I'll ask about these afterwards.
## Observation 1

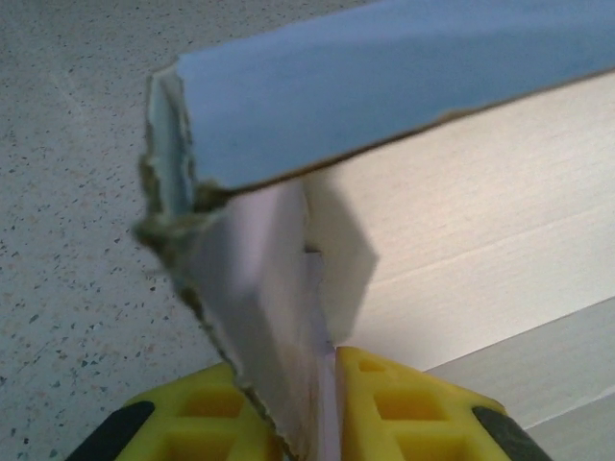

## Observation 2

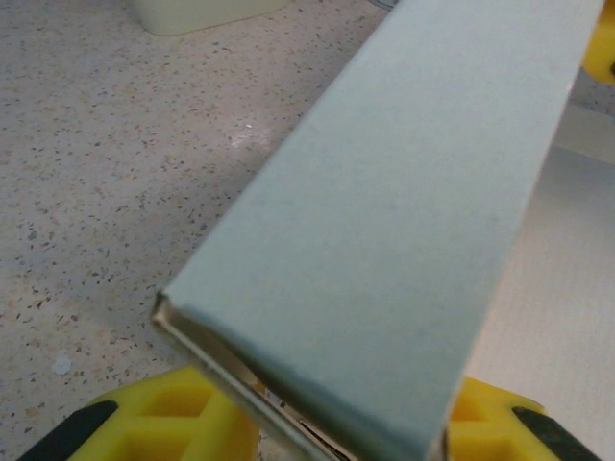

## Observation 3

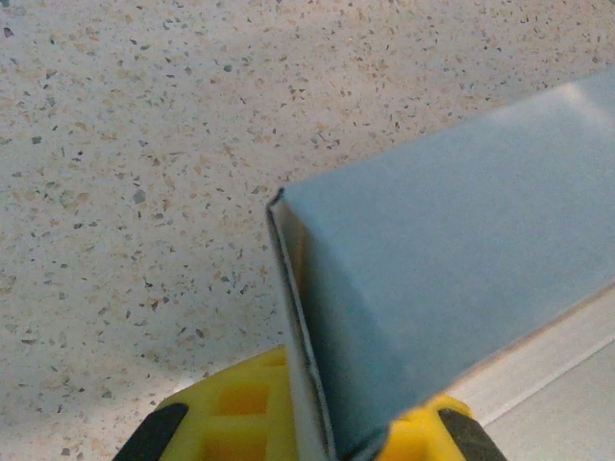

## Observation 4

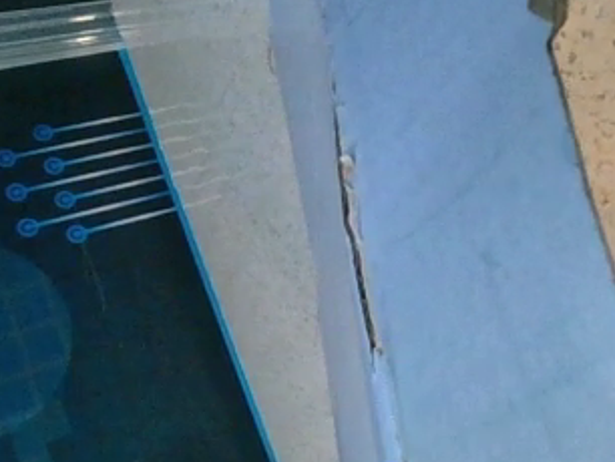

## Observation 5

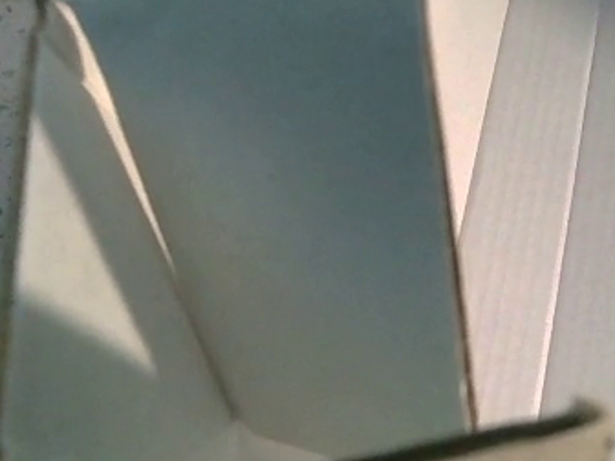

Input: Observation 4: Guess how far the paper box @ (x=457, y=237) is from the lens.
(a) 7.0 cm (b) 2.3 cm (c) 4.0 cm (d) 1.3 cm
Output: (a)
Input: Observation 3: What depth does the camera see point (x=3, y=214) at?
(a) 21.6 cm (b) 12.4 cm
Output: (b)
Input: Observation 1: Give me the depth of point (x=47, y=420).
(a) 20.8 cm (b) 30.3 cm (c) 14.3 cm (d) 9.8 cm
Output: (c)
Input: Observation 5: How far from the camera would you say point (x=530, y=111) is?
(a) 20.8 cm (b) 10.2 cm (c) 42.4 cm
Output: (a)
